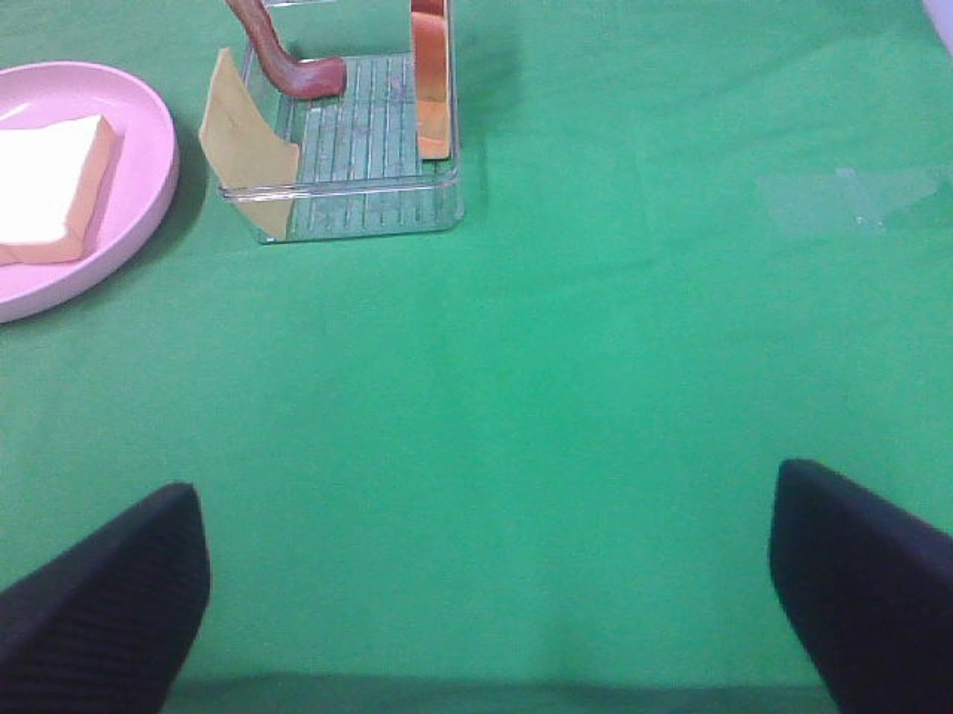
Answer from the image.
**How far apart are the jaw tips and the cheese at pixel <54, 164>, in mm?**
434 mm.

